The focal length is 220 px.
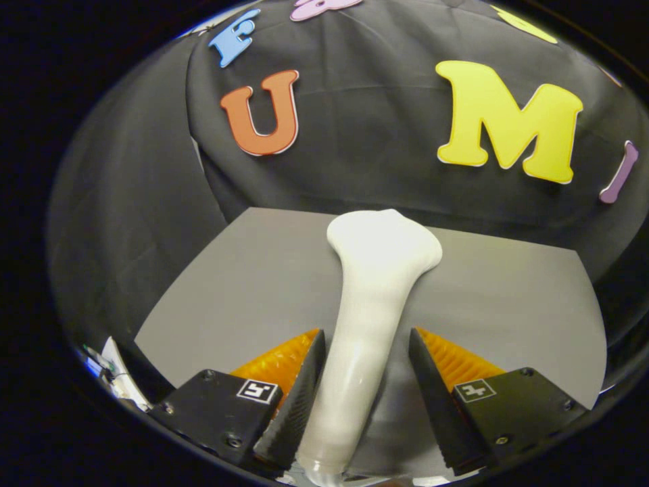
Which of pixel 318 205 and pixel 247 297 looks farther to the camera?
pixel 318 205

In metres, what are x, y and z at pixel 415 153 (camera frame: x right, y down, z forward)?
(0.202, -0.245, 0.438)

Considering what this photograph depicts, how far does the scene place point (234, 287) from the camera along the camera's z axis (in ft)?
0.793

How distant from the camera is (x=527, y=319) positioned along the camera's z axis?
12.9 cm

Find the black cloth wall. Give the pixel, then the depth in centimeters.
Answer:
(365, 135), 45.5 centimeters

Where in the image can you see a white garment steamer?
[375,284]

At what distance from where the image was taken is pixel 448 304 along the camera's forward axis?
6.87 inches

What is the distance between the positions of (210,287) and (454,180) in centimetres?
54.8

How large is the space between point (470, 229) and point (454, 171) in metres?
0.200

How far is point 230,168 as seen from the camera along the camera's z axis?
25.72 inches

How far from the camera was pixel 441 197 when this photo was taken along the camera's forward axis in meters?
0.487

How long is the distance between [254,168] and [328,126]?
11.46 inches

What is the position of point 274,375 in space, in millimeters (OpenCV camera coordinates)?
(-31, 76, 91)

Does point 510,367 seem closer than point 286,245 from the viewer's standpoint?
Yes

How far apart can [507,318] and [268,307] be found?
0.790ft

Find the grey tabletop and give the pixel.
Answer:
(514, 297)

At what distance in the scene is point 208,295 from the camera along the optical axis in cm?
23.7

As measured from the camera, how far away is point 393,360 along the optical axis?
146 mm

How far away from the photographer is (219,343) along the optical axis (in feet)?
0.590

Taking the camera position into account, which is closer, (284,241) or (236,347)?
(236,347)
